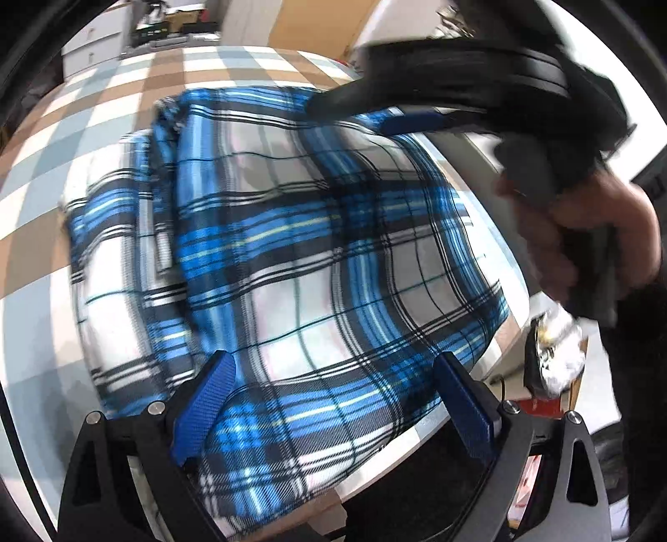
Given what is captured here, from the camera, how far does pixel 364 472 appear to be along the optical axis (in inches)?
5.43

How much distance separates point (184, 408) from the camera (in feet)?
0.211

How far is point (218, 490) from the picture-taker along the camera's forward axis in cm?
7.1

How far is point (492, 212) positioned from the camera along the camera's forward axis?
0.378m

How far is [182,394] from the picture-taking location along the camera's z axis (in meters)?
0.071

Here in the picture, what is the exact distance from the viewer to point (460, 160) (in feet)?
1.317

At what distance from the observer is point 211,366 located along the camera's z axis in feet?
0.290

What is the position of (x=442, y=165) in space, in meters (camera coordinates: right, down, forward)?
(0.191, -0.211, 0.399)

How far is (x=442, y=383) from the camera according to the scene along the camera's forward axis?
99 mm

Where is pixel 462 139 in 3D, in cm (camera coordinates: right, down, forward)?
(24.0, -27.2, 39.0)

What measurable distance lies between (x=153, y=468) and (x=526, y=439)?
0.097 metres

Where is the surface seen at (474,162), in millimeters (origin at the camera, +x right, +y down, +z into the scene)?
(255, -221, 386)

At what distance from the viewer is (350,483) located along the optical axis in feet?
0.432
